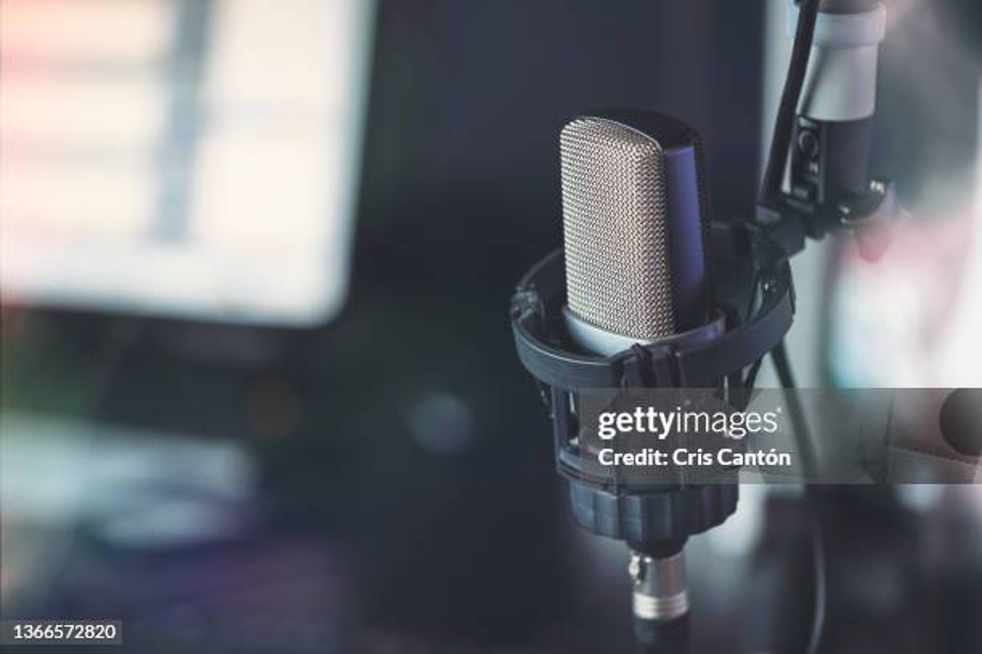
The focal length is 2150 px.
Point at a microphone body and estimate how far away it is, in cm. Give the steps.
Pixel: (637, 271)
Endpoints: (628, 113), (657, 622)
Size in the image = sqrt((657 - 628)**2 + (622 - 113)**2) = 510 px
Physical size ~ 18.0 cm
Depth = focal length * physical size / size in the image = 2150 * 18.0 / 510 = 75.9 cm
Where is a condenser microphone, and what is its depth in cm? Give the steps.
Pixel: (645, 329)
Endpoints: (636, 113), (650, 632)
Size in the image = sqrt((650 - 636)**2 + (632 - 113)**2) = 519 px
Physical size ~ 18.5 cm
Depth = focal length * physical size / size in the image = 2150 * 18.5 / 519 = 76.6 cm
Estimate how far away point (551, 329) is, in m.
0.80
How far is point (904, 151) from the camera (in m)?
0.97
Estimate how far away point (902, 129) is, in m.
0.97
